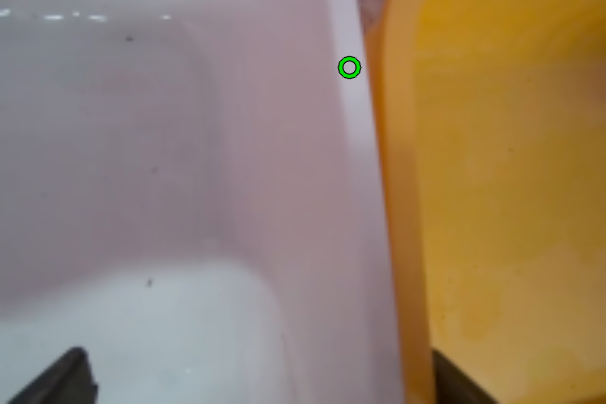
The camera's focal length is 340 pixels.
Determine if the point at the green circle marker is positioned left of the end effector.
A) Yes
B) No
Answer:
B)
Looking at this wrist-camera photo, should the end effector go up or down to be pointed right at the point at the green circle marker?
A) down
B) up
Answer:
B)
